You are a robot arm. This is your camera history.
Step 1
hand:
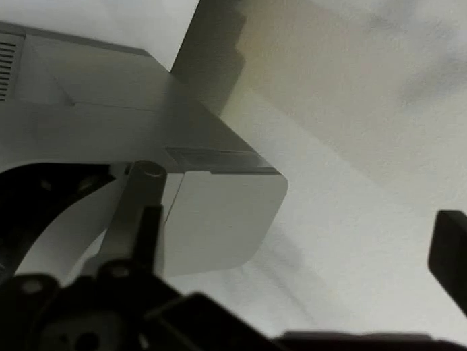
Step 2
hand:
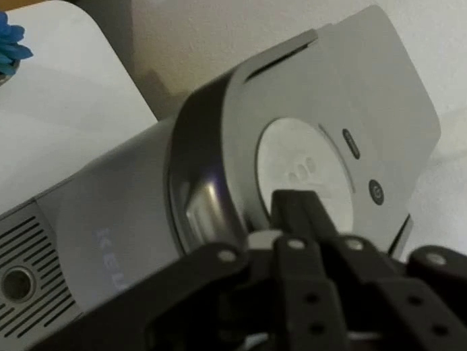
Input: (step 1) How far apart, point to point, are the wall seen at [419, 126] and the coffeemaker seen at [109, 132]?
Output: 402 millimeters.
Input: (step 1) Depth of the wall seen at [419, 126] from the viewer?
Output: 611 millimeters.
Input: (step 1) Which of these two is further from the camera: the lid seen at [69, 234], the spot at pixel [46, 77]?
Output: The spot at pixel [46, 77].
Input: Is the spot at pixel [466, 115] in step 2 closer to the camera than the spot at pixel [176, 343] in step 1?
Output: No.
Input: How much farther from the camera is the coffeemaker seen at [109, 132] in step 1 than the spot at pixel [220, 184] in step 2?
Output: 196 millimeters.
